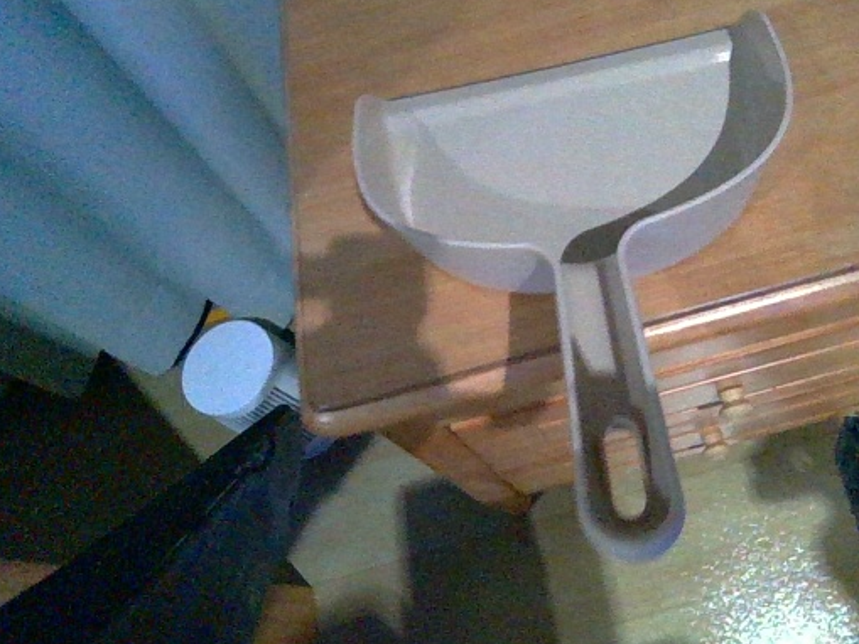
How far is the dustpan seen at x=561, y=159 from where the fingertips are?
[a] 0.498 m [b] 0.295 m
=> b
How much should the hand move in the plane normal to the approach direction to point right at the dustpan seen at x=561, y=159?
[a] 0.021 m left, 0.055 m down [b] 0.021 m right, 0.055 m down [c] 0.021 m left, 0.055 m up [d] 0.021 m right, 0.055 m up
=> b
